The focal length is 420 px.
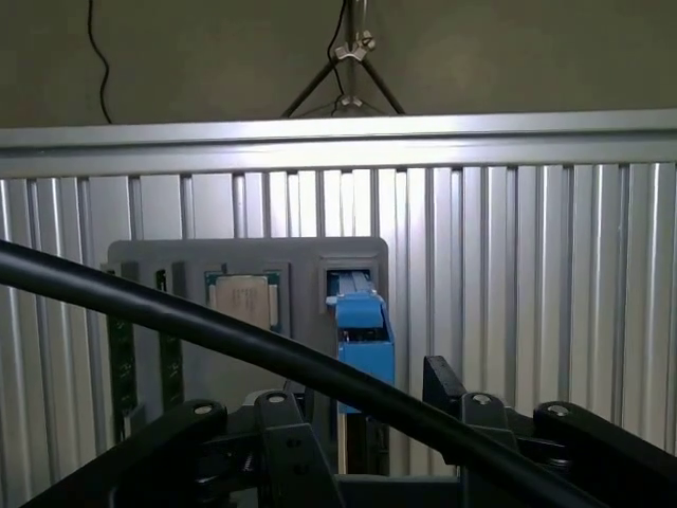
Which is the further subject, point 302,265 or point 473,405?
point 302,265

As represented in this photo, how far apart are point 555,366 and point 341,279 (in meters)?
0.19

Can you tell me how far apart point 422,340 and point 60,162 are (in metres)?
0.30

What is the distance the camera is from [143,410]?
1.009 feet

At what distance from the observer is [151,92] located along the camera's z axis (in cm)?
114.3

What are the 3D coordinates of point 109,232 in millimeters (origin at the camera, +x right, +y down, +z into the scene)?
(-172, -20, 310)

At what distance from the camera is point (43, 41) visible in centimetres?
115.1

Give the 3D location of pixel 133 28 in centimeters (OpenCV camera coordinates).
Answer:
(-56.6, -63.9, 114.1)

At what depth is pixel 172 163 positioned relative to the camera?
307 mm

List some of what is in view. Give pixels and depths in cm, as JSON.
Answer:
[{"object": "blue rail", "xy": [359, 340], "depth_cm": 15.0}]

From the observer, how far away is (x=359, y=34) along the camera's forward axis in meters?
0.73

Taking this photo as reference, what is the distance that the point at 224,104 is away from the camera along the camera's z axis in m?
1.14

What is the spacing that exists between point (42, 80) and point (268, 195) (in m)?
1.24

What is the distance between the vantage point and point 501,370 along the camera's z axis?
310 millimetres

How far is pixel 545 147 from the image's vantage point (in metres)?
0.30

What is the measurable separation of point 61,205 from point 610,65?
136.6 centimetres

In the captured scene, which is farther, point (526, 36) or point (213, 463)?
point (526, 36)
